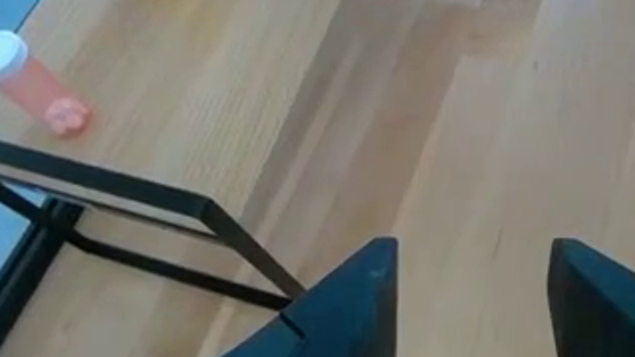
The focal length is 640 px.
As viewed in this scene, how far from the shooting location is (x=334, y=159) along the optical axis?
19.36 inches

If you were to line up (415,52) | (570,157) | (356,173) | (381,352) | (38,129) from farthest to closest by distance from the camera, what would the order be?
1. (415,52)
2. (356,173)
3. (570,157)
4. (38,129)
5. (381,352)

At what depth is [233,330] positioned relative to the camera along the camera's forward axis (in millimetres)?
453

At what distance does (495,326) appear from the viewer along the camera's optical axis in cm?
39.9

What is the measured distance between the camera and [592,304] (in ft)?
0.264

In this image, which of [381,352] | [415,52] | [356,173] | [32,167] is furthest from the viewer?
[415,52]

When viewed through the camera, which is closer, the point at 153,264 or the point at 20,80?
the point at 20,80

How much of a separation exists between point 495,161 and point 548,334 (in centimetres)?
12.8

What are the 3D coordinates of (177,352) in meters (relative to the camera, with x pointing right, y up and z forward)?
(-0.093, -0.118, 0.458)

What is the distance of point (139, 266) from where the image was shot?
0.499m

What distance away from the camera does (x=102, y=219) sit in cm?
52.7

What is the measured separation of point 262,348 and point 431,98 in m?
0.440

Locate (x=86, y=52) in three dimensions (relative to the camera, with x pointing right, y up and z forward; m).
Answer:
(-0.133, 0.074, 0.399)

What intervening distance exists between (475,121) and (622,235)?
0.442 feet

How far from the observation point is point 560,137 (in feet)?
1.457

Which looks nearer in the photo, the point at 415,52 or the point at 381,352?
the point at 381,352

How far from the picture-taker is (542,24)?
0.493 metres

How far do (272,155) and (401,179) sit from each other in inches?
6.30

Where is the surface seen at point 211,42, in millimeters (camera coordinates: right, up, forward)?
(-58, 77, 376)

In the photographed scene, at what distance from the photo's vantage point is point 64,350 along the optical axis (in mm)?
484

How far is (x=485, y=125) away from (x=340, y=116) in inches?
4.50

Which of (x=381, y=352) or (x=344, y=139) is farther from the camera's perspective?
(x=344, y=139)

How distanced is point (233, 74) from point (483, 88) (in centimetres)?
21.1
